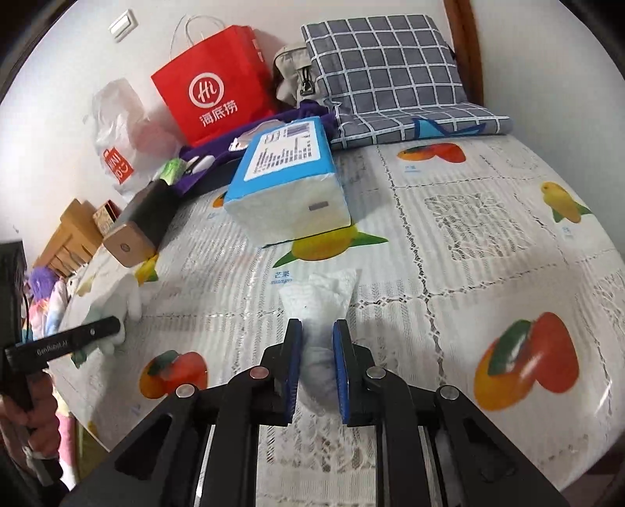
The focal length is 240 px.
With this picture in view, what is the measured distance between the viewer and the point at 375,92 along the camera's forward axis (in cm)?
32.8

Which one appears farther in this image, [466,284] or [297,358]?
[466,284]

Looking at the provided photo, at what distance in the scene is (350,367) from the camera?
78 mm

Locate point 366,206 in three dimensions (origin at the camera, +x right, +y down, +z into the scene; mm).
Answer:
(43, -51, 204)

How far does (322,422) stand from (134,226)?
0.302 meters

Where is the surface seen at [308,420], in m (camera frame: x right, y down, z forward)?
(-0.005, 0.083, 0.109)

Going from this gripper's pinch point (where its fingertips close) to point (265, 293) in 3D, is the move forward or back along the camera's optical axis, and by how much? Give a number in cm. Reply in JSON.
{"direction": "forward", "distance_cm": 4.4}

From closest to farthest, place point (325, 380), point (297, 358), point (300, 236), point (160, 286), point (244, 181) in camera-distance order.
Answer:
point (297, 358) < point (325, 380) < point (244, 181) < point (300, 236) < point (160, 286)

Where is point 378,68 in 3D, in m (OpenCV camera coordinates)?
(0.106, -0.340, 0.302)

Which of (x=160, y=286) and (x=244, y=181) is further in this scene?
(x=160, y=286)

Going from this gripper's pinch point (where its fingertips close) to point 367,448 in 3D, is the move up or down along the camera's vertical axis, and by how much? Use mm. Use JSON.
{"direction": "down", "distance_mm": 54}

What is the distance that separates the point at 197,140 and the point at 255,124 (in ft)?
0.534

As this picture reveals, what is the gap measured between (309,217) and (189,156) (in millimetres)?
466

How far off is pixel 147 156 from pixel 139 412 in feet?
1.763

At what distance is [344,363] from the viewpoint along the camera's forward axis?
81 millimetres

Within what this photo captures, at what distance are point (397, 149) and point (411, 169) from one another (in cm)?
5.3

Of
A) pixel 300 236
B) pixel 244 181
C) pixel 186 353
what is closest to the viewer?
pixel 186 353

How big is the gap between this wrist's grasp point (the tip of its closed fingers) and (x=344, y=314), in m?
0.021

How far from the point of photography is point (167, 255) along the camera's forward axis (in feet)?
0.850

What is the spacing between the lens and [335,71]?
0.309 metres

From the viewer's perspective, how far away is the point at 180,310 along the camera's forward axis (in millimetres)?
190

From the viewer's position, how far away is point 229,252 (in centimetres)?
22.0

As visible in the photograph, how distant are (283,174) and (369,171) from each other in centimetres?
11.4

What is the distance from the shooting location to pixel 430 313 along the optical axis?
128 mm

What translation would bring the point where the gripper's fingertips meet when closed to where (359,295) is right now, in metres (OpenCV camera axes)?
(0.026, -0.017, 0.022)

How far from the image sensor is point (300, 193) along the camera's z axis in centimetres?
16.8

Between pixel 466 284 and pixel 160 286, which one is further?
pixel 160 286
